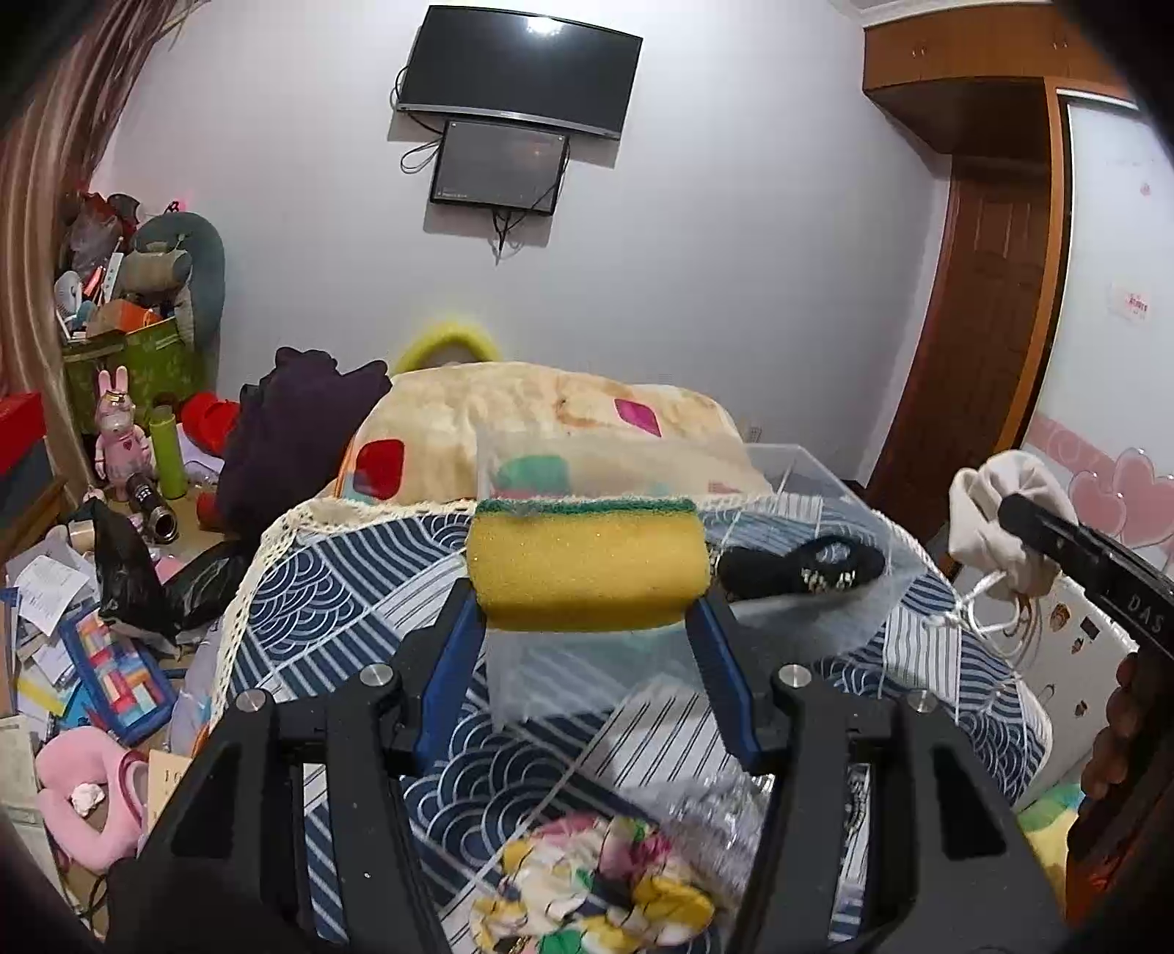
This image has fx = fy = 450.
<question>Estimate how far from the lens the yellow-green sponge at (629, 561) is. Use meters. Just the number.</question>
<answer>0.111</answer>
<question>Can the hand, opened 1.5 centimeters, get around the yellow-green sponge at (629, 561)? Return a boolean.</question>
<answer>false</answer>
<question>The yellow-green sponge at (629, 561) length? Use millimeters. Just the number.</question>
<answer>62</answer>
